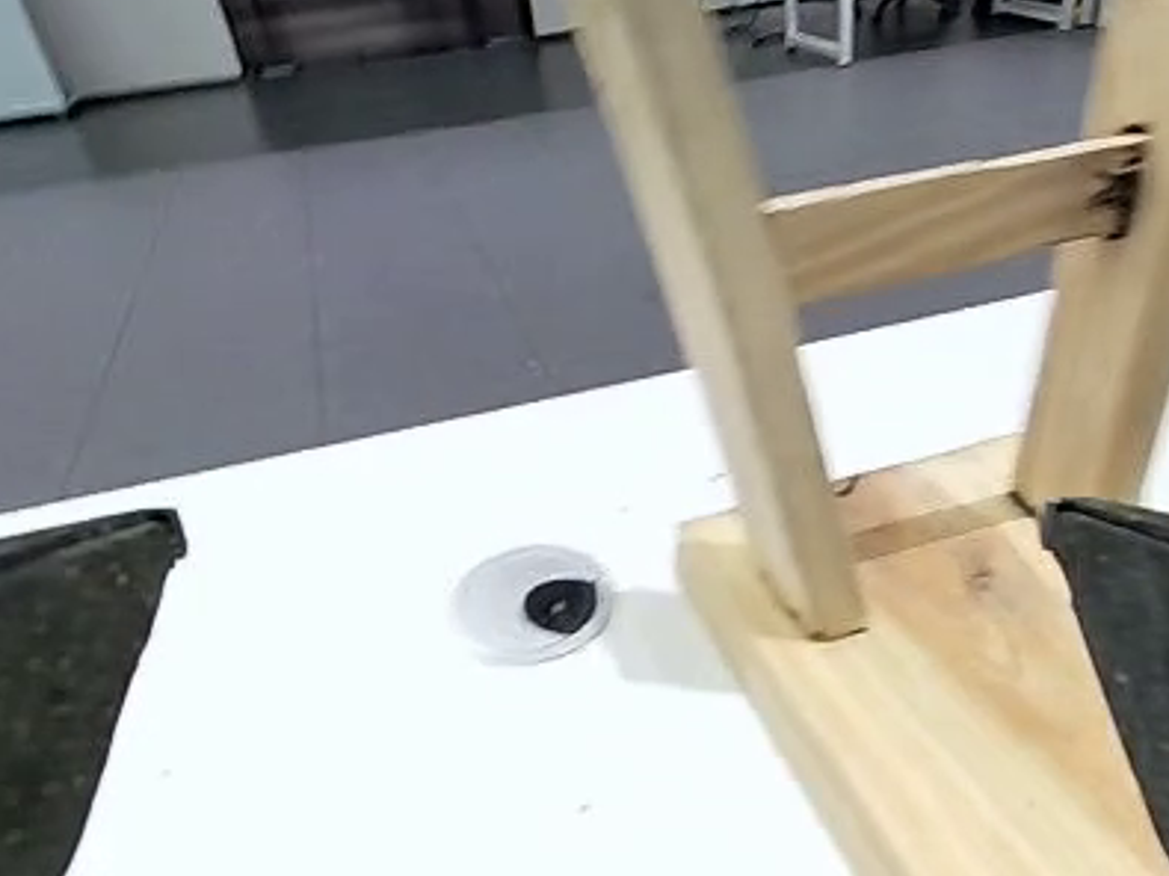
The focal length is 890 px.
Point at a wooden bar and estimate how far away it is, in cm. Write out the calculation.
Position in the image: (954, 220)
Opposite edges: (952, 166), (972, 268)
Apparent span = sqrt((972 - 952)^2 + (268 - 166)^2) = 104 px
True span: about 2.9 cm
Depth = focal length * true span / apparent span = 890 * 2.9 / 104 = 24.8 cm
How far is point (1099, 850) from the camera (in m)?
0.223
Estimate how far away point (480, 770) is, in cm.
28.5
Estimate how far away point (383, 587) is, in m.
0.362
